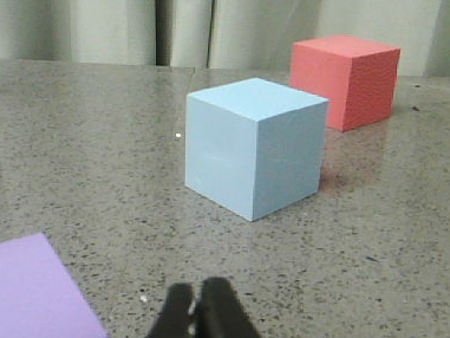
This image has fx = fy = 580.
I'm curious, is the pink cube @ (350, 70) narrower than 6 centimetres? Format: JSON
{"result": false}
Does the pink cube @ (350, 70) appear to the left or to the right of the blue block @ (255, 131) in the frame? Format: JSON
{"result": "right"}
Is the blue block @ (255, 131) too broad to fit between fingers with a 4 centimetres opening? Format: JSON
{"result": true}
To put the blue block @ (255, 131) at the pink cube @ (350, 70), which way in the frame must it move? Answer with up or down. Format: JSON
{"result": "up"}
